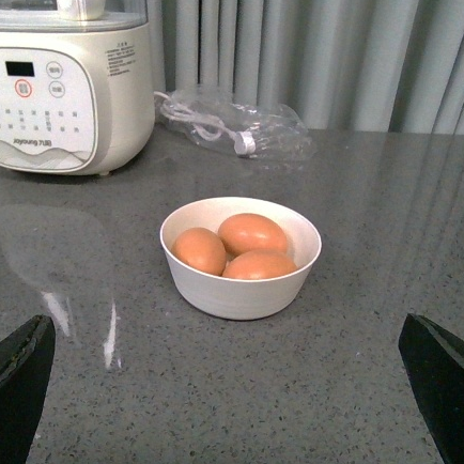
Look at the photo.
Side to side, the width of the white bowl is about 10.6 centimetres.
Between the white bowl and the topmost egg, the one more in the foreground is the white bowl.
